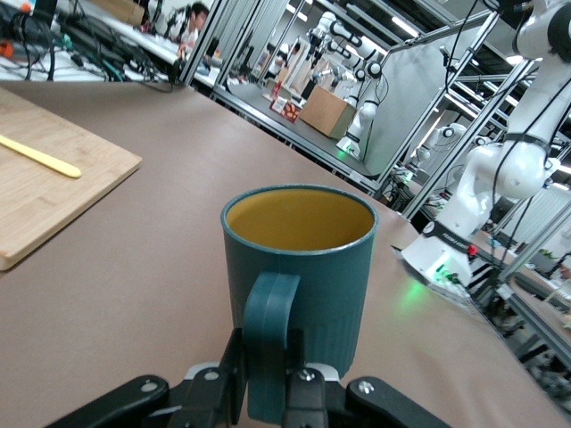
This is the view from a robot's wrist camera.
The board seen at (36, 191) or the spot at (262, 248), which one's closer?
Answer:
spot at (262, 248)
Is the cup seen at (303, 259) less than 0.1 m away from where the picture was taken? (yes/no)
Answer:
no
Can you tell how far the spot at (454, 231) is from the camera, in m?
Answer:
0.921
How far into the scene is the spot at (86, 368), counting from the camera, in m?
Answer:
0.260
